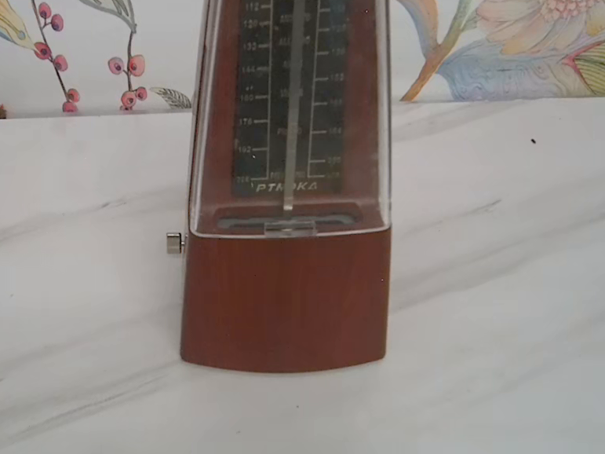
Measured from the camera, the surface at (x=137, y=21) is 43 cm away.
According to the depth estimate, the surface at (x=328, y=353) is 24 cm from the camera.
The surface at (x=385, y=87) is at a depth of 20 cm.
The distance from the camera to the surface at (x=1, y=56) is 42 cm.
